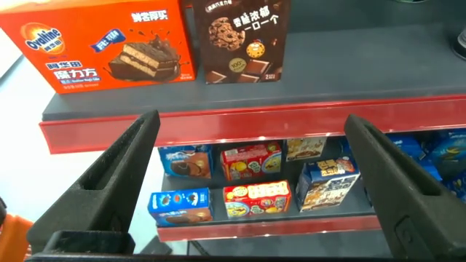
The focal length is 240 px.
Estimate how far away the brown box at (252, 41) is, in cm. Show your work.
Physical size ≈ 8.2 cm
Edges: (199, 41), (285, 41)
Apparent size = 285 - 199 = 86 px
Depth = focal length · physical size / apparent size = 240 · 8.2 / 86 = 22.9 cm
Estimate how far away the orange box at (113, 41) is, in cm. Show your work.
Physical size ≈ 16.6 cm
Edges: (21, 50), (187, 34)
Apparent size = √((187 - 21)² + (50 - 34)²) = 167 px
Depth = focal length · physical size / apparent size = 240 · 16.6 / 167 = 23.9 cm
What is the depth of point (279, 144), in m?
0.630
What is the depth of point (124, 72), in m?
0.269
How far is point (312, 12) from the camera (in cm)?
36.7
